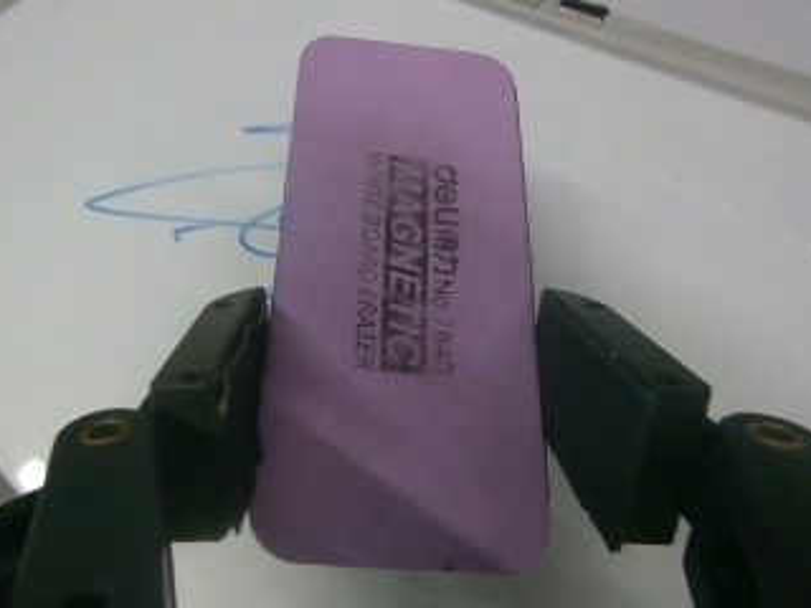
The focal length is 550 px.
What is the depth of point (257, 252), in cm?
18.0
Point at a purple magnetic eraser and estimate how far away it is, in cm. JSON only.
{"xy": [401, 475], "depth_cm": 8.6}
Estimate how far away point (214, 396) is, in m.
0.070
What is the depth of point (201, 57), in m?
0.227
